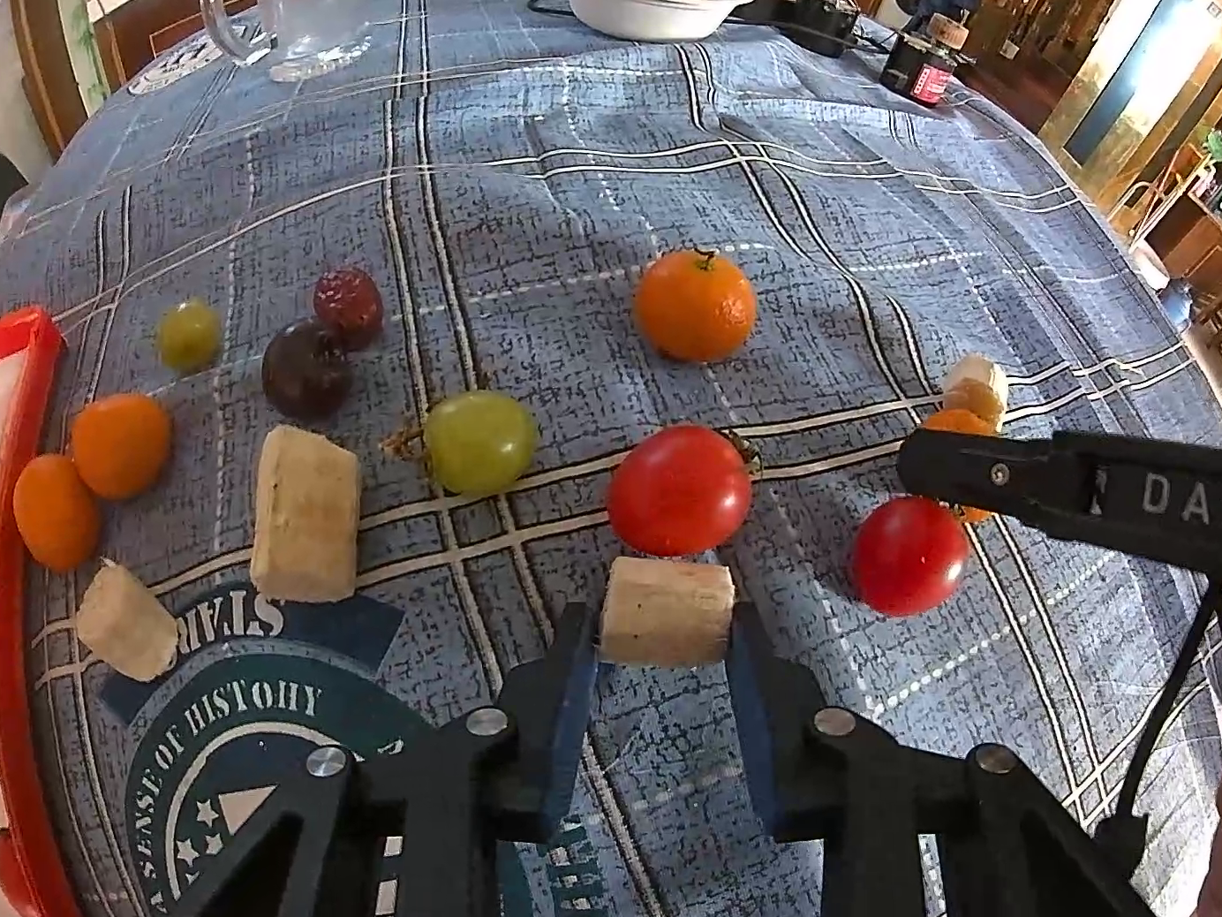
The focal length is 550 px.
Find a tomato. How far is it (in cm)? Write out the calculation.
Location: (681, 489)
Opposite edges: (607, 490), (751, 490)
Apparent span = 751 - 607 = 144 px
True span ≈ 3.4 cm
Depth = focal length · true span / apparent span = 550 · 3.4 / 144 = 13.0 cm
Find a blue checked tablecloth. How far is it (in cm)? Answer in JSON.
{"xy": [773, 164], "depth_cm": 22.7}
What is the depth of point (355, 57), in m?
0.241
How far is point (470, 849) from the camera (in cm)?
5.1
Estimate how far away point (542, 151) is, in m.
0.203
